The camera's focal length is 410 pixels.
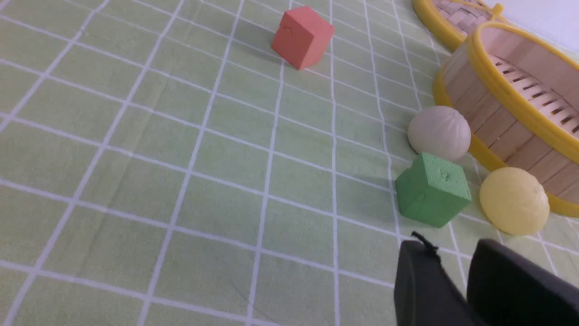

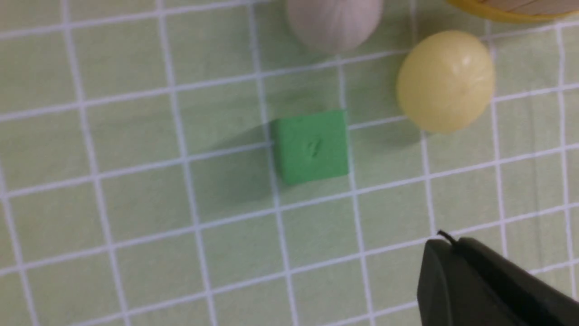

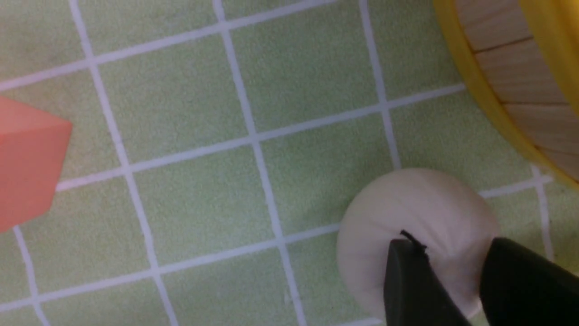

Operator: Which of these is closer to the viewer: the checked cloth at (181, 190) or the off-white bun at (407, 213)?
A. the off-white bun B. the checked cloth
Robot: A. the off-white bun
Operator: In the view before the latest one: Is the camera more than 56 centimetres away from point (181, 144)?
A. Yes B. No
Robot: B. No
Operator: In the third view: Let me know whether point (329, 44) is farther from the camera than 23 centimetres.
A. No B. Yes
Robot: A. No
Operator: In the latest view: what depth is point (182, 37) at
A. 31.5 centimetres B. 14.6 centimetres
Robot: B. 14.6 centimetres
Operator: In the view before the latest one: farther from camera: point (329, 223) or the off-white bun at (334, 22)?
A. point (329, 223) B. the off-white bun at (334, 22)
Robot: A. point (329, 223)
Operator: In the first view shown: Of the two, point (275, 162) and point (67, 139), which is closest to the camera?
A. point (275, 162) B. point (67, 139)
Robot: B. point (67, 139)
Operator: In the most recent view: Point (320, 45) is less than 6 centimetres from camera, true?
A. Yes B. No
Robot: B. No
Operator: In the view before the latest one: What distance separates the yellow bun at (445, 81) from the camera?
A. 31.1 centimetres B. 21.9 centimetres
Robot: B. 21.9 centimetres
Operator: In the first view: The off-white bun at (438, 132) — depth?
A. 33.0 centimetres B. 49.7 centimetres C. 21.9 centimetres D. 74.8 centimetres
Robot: A. 33.0 centimetres
